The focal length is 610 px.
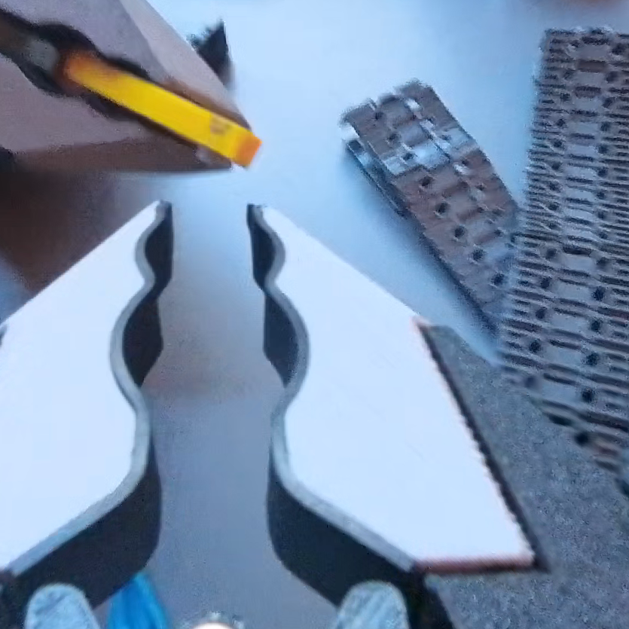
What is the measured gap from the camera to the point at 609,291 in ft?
0.720

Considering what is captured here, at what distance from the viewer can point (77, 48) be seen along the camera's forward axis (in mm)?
165

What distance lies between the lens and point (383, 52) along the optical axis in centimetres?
30.1

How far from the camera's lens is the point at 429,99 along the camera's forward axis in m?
0.259

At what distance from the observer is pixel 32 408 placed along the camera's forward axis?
0.077m

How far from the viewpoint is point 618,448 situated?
0.652ft

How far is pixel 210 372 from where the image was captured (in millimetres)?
229

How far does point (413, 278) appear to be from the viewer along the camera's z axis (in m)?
0.244

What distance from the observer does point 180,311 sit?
0.792 feet

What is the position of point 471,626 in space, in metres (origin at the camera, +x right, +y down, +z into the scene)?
(0.014, 0.029, 0.064)
